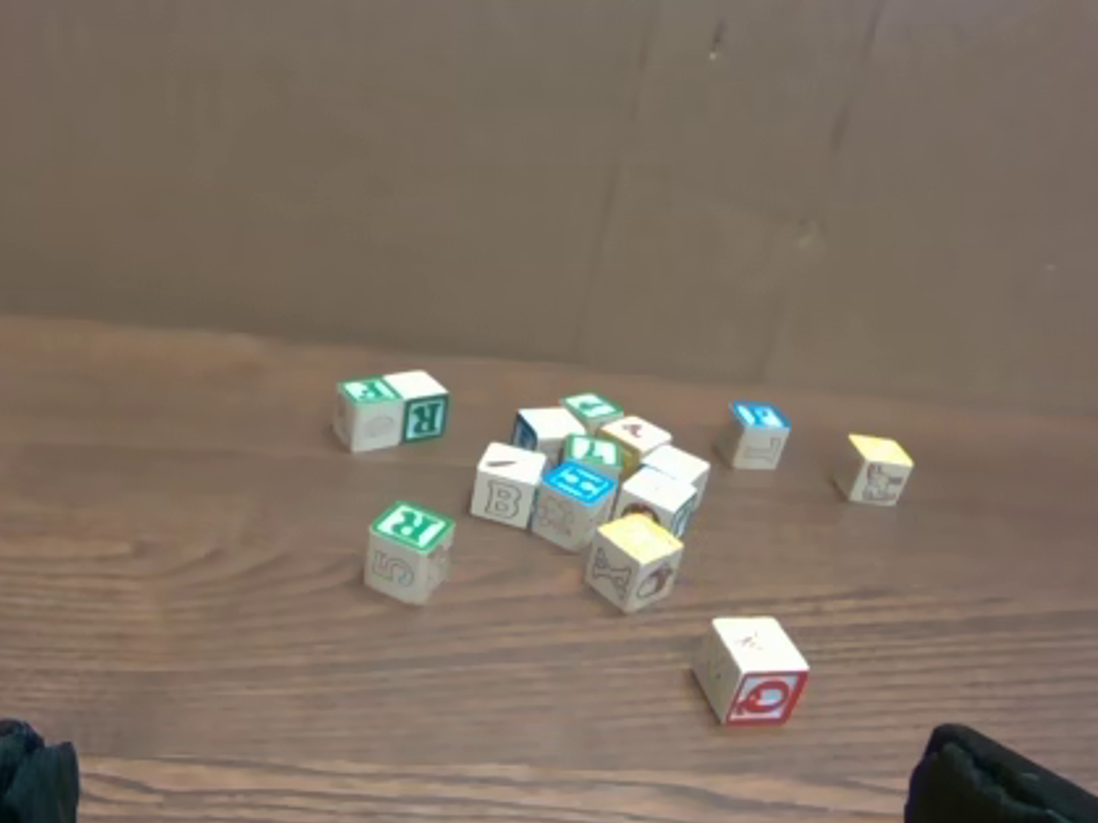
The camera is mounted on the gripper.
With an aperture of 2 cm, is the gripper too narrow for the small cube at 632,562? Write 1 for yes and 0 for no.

1

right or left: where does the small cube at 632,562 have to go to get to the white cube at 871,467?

right

